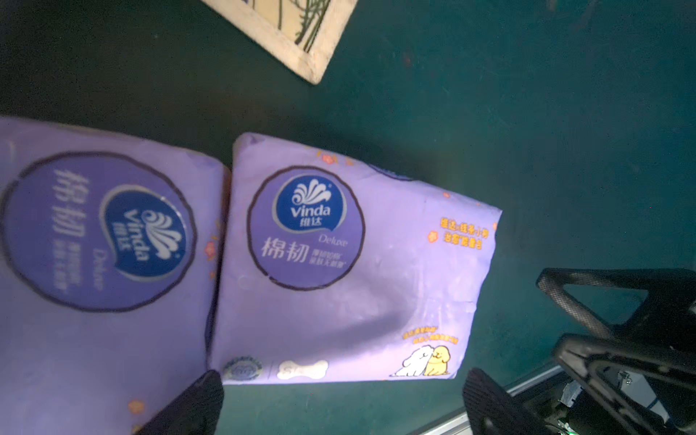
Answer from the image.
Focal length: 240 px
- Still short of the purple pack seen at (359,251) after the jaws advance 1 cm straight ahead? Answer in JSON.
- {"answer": true}
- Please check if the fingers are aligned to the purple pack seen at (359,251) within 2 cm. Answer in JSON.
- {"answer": false}
